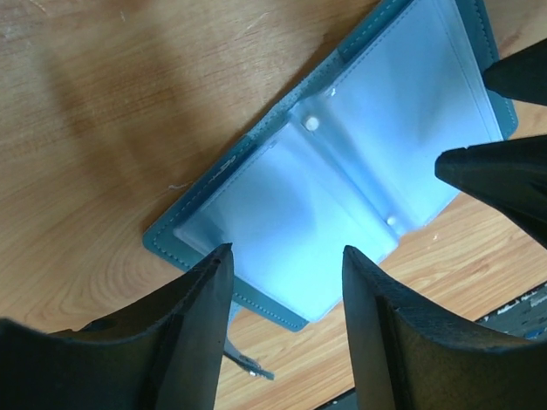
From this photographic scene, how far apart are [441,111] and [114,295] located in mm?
156

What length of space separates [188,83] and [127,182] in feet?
0.133

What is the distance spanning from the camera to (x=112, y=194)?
13.4 centimetres

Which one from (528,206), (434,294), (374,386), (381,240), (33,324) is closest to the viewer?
(374,386)

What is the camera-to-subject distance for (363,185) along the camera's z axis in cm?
16.4

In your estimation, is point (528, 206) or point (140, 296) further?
point (140, 296)

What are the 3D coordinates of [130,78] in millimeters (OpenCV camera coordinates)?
(-44, -39, 118)

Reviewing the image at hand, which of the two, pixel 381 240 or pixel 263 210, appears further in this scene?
pixel 381 240

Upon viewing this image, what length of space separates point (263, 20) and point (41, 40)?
0.064m

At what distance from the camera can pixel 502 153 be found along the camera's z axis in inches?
4.55

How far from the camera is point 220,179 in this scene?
0.142 m

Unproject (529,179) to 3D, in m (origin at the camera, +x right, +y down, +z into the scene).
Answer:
(0.078, -0.008, 0.111)

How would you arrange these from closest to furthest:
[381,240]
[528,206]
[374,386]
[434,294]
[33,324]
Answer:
[374,386] < [528,206] < [33,324] < [381,240] < [434,294]

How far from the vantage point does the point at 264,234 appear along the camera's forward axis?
15.7 cm

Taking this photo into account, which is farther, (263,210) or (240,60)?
(263,210)

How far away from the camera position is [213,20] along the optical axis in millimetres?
118

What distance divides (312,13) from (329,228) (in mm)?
86

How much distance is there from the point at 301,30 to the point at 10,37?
8.5cm

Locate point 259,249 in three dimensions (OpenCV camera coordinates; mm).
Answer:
(-6, 19, 160)

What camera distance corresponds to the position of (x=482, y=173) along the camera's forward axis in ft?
0.408

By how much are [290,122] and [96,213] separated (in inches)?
2.99

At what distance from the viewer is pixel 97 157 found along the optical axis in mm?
126

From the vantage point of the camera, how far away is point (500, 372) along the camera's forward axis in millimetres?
42
